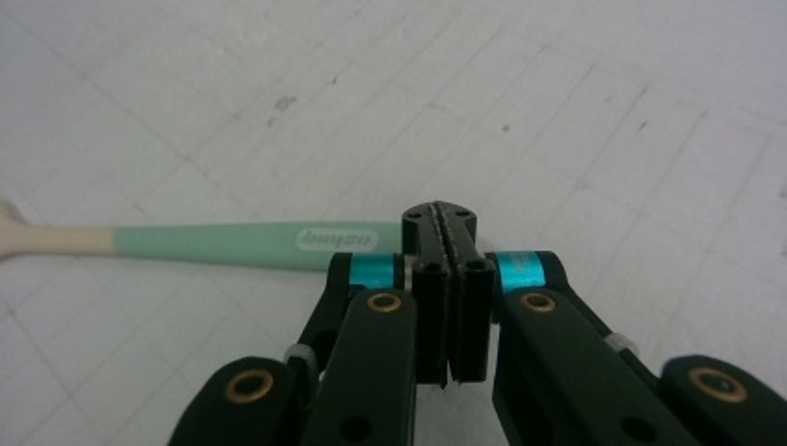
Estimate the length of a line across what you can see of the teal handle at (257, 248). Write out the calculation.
Physical size: about 1.3 cm
Edge pixels: (257, 223), (257, 264)
Size in pixels = 264 - 223 = 41 px
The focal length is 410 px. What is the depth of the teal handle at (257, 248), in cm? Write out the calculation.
Distance from the camera = focal length * physical size / size in pixels = 410 * 1.3 / 41 = 13.0 cm
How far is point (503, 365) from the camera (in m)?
0.071
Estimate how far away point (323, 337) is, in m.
0.072
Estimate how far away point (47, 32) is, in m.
0.195
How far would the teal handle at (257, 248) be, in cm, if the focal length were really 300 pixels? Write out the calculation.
Distance from the camera = focal length * physical size / size in pixels = 300 * 1.3 / 41 = 9.5 cm
